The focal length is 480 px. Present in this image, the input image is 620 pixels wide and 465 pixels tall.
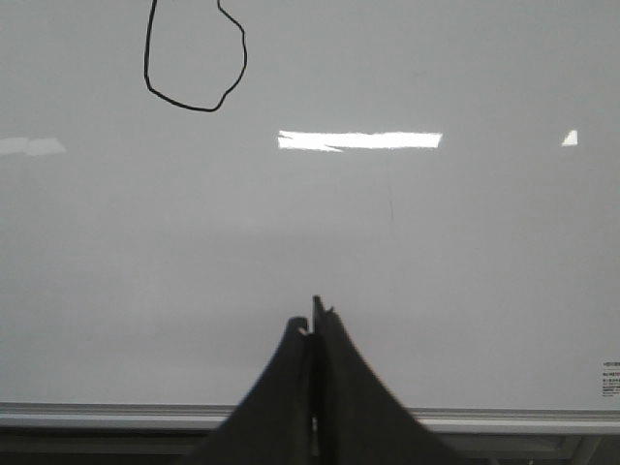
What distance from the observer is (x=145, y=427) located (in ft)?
1.234

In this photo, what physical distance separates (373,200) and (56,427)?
1.006 feet

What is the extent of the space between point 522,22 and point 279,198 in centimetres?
21.5

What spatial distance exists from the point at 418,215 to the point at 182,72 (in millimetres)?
206

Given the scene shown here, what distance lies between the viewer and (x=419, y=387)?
1.219 ft

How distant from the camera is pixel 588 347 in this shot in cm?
36.6

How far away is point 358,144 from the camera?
1.159 feet

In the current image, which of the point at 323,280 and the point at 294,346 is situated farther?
the point at 323,280

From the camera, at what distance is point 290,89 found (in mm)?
354

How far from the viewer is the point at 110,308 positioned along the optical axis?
371 millimetres

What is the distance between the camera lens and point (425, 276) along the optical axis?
0.361 m

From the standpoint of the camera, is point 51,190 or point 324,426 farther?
point 51,190

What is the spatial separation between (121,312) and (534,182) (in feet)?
1.071

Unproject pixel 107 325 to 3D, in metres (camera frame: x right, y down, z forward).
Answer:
(-0.155, 0.080, 0.373)

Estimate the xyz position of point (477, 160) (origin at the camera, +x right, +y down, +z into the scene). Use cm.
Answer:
(12.5, -4.5, 35.2)

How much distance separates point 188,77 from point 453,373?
30.1 centimetres

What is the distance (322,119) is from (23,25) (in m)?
0.232

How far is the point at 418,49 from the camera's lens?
34.7cm

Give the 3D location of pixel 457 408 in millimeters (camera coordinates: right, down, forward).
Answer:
(117, 145, 374)

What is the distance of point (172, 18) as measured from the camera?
35.4 centimetres

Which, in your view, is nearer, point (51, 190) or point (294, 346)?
point (294, 346)
